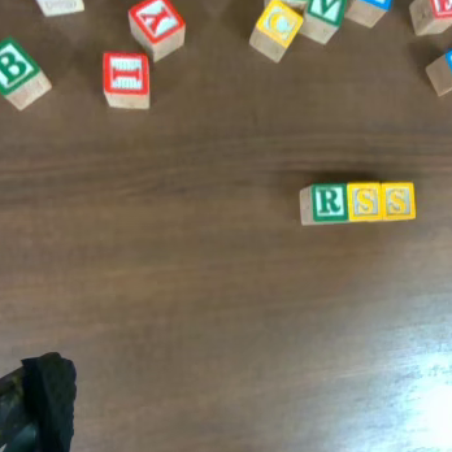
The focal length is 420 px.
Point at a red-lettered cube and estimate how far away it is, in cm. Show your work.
Pixel: (124, 66)
Edge pixels: (127, 53), (127, 108)
Span in pixels = 108 - 53 = 55 px
Real span: about 3.9 cm
Distance from the camera = focal length * real span / span in pixels = 420 * 3.9 / 55 = 29.8 cm
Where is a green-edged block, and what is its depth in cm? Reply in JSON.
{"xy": [5, 64], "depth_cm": 28.1}
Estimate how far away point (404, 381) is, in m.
0.38
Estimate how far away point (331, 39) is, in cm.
37.8
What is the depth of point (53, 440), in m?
0.09
